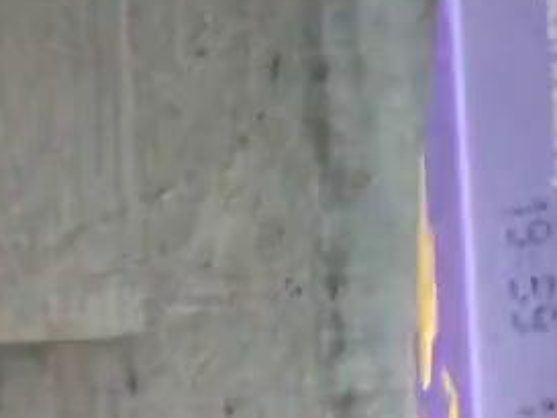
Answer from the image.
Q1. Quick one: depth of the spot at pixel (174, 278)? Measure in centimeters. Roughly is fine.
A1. Its depth is about 41cm.

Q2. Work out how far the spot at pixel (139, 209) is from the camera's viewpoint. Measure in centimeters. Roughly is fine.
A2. That's 41cm.

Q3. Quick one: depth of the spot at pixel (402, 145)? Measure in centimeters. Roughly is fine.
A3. That's 41cm.

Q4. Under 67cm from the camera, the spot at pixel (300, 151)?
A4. Yep.

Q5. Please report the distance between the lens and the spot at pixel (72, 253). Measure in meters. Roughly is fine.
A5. Looks like 0.41m.

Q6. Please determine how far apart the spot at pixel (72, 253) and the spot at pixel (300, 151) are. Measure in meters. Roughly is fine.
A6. It's about 0.08m.

